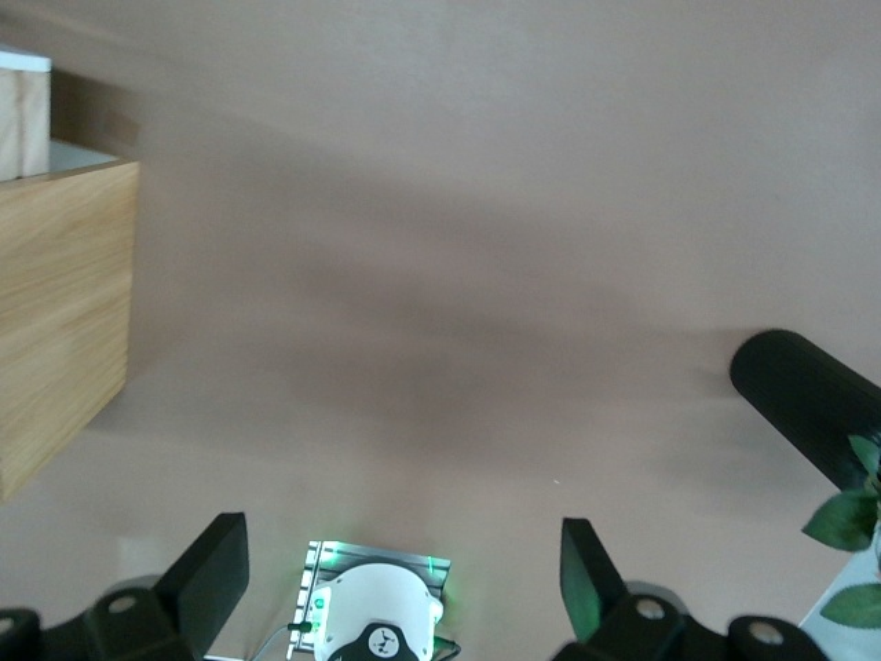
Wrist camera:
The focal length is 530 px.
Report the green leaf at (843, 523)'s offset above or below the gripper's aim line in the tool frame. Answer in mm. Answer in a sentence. The up/down move of the end effector in its own frame that lines it up with the green leaf at (843, 523) is 118 mm down.
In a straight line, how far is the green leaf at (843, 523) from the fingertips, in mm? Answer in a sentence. Measured at the fingertips, my distance to the green leaf at (843, 523) is 417 mm.
